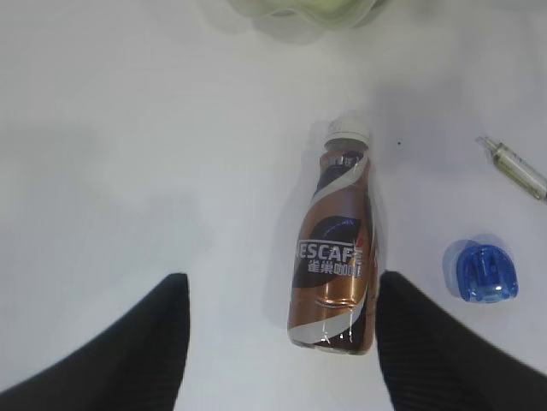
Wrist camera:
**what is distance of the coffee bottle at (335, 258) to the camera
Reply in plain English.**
The coffee bottle at (335, 258) has a depth from the camera of 0.272 meters.

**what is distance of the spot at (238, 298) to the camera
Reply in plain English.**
The spot at (238, 298) has a depth from the camera of 0.333 meters.

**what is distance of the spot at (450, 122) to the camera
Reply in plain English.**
The spot at (450, 122) has a depth from the camera of 0.335 meters.

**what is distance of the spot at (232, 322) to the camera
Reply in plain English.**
The spot at (232, 322) has a depth from the camera of 0.330 meters.

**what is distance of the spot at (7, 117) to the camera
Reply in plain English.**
The spot at (7, 117) has a depth from the camera of 0.391 meters.

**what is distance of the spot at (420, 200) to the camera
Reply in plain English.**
The spot at (420, 200) has a depth from the camera of 0.328 meters.

